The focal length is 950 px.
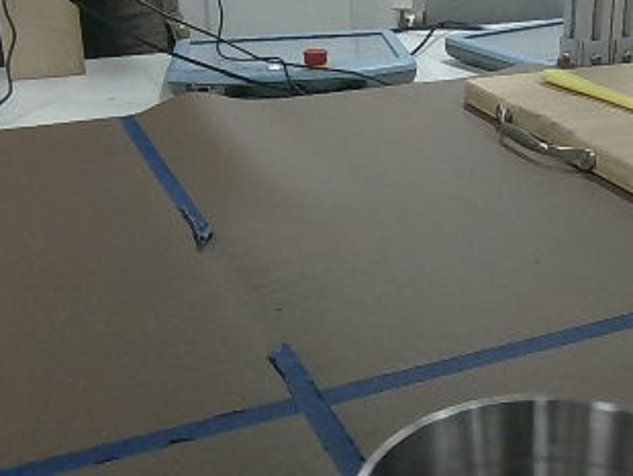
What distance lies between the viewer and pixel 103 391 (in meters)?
0.358

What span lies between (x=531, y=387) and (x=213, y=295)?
0.150 meters

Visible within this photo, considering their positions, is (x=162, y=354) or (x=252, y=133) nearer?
(x=162, y=354)

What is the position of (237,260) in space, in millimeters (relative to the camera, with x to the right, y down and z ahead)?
(-37, 10, 458)

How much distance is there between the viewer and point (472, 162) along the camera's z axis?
1.900 feet

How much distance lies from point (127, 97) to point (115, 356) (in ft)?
2.668

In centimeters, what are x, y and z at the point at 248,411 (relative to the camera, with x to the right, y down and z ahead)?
(-2.3, 6.1, 34.1)

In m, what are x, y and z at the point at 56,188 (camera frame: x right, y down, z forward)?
(-0.147, -0.028, 0.561)

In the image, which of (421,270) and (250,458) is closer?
(250,458)

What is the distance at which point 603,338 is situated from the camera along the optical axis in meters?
0.374

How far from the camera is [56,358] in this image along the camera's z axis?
382 mm

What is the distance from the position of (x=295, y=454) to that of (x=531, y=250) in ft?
0.624

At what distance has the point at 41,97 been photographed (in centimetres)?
116.1

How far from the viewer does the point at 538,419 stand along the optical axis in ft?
0.801

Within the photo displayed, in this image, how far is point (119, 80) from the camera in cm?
123.0

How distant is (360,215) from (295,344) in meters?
0.137

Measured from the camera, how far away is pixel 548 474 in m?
0.243

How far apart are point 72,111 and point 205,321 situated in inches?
29.63

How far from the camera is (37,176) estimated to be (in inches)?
22.89

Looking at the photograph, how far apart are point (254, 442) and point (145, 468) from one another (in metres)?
0.035

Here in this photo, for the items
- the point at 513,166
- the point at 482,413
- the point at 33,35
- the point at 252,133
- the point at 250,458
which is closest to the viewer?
the point at 482,413

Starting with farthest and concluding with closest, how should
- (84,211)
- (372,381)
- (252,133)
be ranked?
(252,133) > (84,211) > (372,381)

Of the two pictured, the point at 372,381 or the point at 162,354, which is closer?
the point at 372,381
